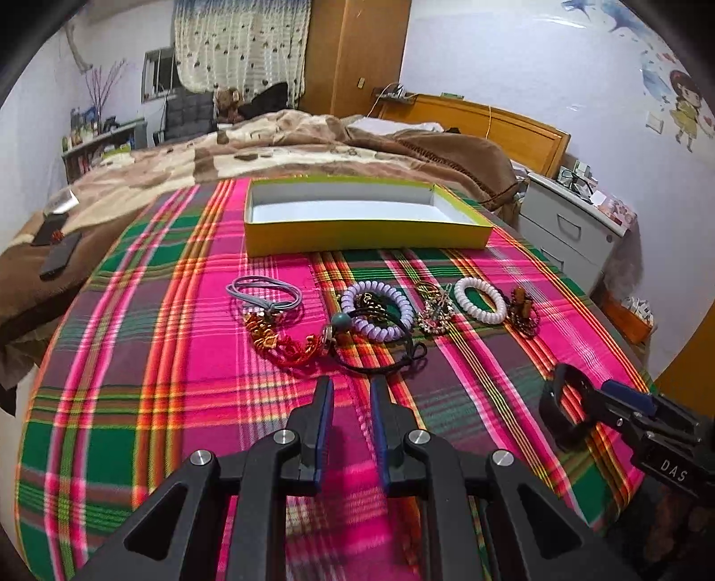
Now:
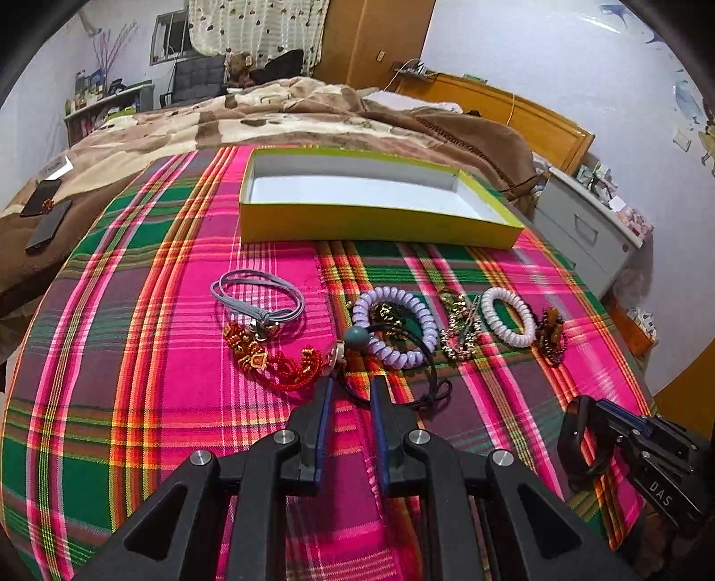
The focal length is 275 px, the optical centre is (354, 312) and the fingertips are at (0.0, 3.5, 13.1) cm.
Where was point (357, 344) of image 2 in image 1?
[342, 325]
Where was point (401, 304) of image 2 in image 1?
[381, 293]
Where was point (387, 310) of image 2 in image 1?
[369, 297]
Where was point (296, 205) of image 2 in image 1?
[293, 223]
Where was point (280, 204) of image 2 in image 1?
[278, 223]
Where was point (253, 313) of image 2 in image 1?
[263, 304]
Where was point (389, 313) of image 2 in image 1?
[370, 299]
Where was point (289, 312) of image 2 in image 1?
[288, 303]
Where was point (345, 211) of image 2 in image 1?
[332, 226]
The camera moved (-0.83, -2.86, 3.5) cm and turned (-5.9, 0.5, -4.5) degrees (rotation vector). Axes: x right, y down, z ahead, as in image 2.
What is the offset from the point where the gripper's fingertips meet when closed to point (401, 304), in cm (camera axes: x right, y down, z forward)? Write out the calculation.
Same point in image 1: (381, 293)
Lens distortion: small
Corrected for the turn = (381, 293) rotated by (5.9, -0.5, 4.5) degrees = (381, 266)
Parallax in y = 266 - 304 = -38 px
Pixels from centre = 266 - 312 = -46 px
Depth = (focal length * move down - pixels from centre * move ahead) / parallax = (275 * (-2.86) - (-46) * 3.5) / (-38) = (-786.5 - (-161)) / (-38) = -625.5 / (-38) = 16.5 cm
Right of the camera = (x - centre x) * depth / focal length = (401 - 354) * 16.5 / 275 = 2.8 cm
Down from the camera = (y - centre y) * depth / focal length = (304 - 312) * 16.5 / 275 = -0.5 cm
Offset = (right, down, depth) - fingertips = (2.8, -0.5, 16.5) - (0.0, 3.5, 13.1) = (2.8, -4.0, 3.4) cm
Would the fingertips close on that exact spot? no
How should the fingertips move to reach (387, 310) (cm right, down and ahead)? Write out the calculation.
Same point in image 1: (369, 297)
Lens distortion: small
Corrected for the turn = (369, 297) rotated by (5.9, -0.5, 4.5) degrees = (369, 270)
Parallax in y = 270 - 310 = -40 px
Pixels from centre = 270 - 312 = -42 px
Depth = (focal length * move down - pixels from centre * move ahead) / parallax = (275 * (-2.86) - (-42) * 3.5) / (-40) = (-786.5 - (-147)) / (-40) = -639.5 / (-40) = 16.0 cm
Right of the camera = (x - centre x) * depth / focal length = (387 - 354) * 16.0 / 275 = 1.9 cm
Down from the camera = (y - centre y) * depth / focal length = (310 - 312) * 16.0 / 275 = -0.1 cm
Offset = (right, down, depth) - fingertips = (1.9, -0.1, 16.0) - (0.0, 3.5, 13.1) = (1.9, -3.6, 2.9) cm
Would the fingertips close on that exact spot? no
